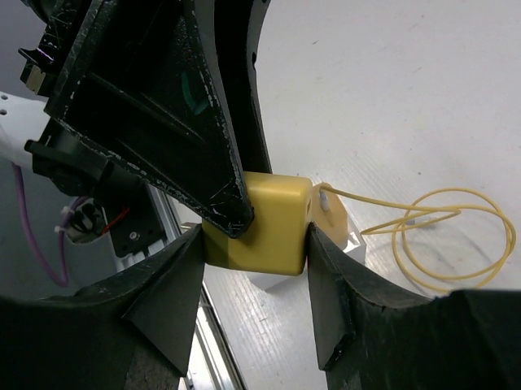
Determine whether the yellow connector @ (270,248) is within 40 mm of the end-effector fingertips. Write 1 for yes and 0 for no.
1
